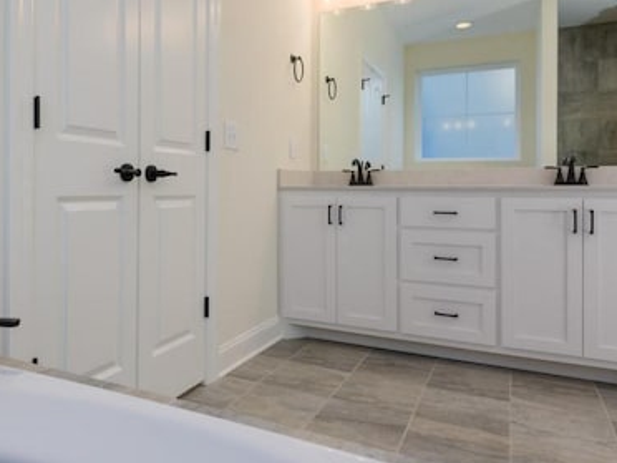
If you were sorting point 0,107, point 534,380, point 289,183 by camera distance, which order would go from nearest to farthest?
point 0,107, point 534,380, point 289,183

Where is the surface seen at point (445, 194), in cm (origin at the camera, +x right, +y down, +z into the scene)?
(64, -18, 253)

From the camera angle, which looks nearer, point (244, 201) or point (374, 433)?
point (374, 433)

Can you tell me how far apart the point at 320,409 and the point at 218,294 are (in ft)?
2.13

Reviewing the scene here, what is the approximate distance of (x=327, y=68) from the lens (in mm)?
3158

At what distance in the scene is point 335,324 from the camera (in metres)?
2.76

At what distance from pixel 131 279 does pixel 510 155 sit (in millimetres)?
2145

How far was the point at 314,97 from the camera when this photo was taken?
3152mm

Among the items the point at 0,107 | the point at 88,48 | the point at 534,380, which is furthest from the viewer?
the point at 534,380

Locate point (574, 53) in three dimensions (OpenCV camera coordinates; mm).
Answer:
(1342, -919, 2721)

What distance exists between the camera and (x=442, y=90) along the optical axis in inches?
120

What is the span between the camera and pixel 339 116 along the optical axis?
317 cm

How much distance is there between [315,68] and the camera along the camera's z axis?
3.15 m

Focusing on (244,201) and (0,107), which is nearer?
(0,107)

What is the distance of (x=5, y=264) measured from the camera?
1.22 metres

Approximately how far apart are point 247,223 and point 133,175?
89 centimetres

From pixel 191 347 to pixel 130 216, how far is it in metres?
0.67

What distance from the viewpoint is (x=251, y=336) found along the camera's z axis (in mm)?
2554

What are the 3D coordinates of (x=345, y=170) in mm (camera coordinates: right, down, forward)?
(218, -387, 3140)

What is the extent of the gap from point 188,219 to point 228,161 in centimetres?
40

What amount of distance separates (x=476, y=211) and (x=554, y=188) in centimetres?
33

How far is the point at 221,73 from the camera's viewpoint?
2.18 metres
